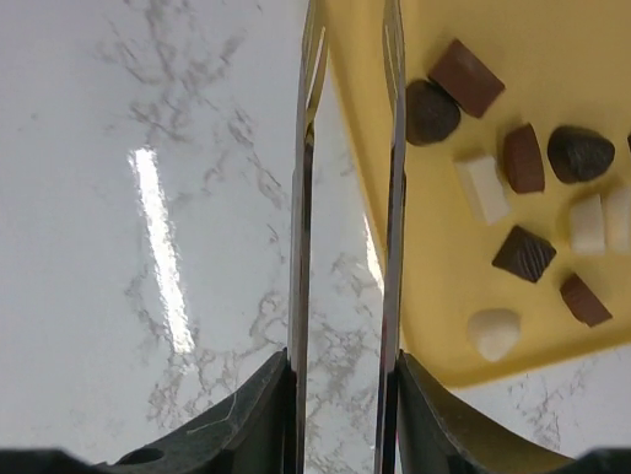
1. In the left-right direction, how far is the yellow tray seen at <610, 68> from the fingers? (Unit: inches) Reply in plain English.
Lining my fingers up with the yellow tray seen at <610, 68> takes a sideways move of 5.7 in right.
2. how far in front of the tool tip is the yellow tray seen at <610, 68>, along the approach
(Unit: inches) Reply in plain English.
The approach depth from the fingertips to the yellow tray seen at <610, 68> is about 6.9 in.
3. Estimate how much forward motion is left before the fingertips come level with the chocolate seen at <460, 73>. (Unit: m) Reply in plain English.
To be level with the chocolate seen at <460, 73>, the gripper must still advance 0.155 m.
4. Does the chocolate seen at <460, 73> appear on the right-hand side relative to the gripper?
Yes.
